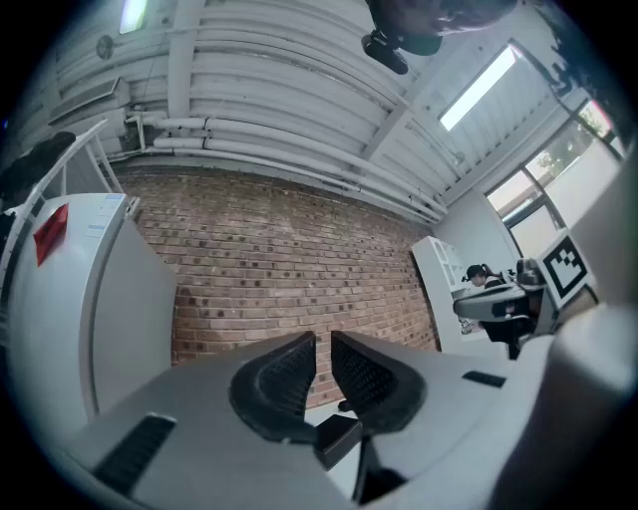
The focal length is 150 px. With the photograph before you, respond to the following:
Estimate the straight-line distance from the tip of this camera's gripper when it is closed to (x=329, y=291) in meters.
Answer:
0.94

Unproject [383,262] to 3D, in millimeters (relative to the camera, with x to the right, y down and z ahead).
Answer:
(615, 71, 1398)

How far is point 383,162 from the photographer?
64.67 inches

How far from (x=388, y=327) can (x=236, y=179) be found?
179.2cm

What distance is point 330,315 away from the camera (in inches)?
37.28

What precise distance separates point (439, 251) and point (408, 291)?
604 millimetres

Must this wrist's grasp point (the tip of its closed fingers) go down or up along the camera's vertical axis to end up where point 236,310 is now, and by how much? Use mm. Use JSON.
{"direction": "down", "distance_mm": 251}

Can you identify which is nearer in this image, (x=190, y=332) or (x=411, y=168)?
(x=190, y=332)

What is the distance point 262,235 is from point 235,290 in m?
0.42

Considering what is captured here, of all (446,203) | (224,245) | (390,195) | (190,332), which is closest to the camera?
(190,332)

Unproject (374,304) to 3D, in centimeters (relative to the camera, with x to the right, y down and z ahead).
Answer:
(43.1, 39.5, 112.8)

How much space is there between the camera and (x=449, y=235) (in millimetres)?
2127

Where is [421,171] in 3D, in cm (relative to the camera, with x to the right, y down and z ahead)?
(147.3, -122.4, 178.0)

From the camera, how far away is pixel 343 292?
1.06m

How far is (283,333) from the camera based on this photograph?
0.78 meters

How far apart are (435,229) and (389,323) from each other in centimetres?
227.7

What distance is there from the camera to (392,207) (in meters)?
1.96

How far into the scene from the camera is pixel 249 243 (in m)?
0.94

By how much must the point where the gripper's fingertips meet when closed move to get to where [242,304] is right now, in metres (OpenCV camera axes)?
(-0.443, 0.223, 0.652)

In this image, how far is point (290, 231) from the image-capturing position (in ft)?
3.67

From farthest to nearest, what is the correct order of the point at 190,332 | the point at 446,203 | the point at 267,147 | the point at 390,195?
the point at 446,203, the point at 390,195, the point at 267,147, the point at 190,332

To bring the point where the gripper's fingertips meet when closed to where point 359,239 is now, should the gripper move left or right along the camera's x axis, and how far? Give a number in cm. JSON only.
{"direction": "right", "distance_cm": 36.5}

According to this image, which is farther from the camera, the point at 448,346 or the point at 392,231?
the point at 392,231

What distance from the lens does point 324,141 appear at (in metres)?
1.34

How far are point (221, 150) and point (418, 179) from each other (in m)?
2.51

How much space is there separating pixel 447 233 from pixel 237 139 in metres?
3.21

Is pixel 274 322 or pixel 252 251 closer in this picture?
pixel 274 322
